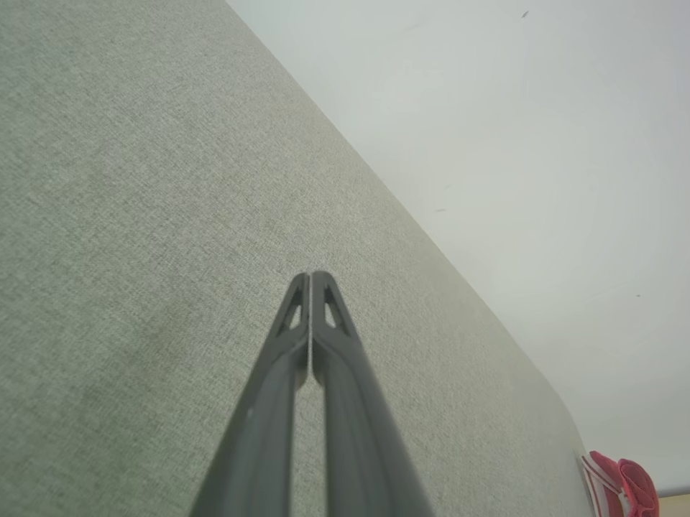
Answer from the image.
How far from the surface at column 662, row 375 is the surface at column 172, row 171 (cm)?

roughly 109.6 centimeters

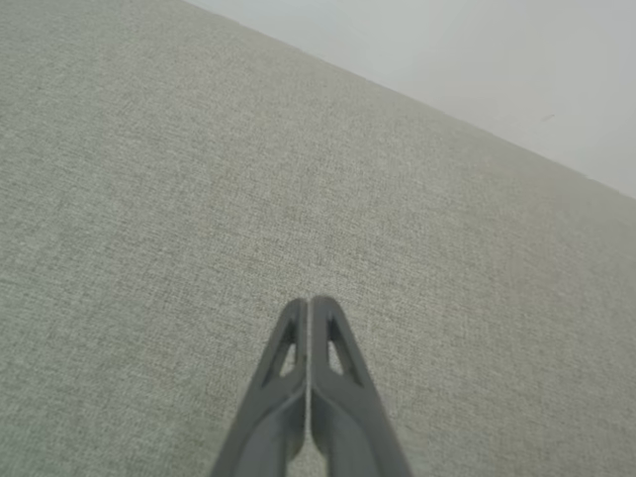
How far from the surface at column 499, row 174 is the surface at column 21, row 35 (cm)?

roughly 31.4 centimeters

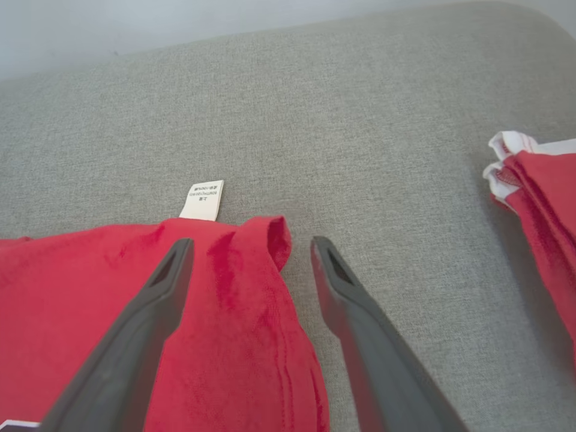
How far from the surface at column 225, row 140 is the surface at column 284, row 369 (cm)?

roughly 16.8 centimeters

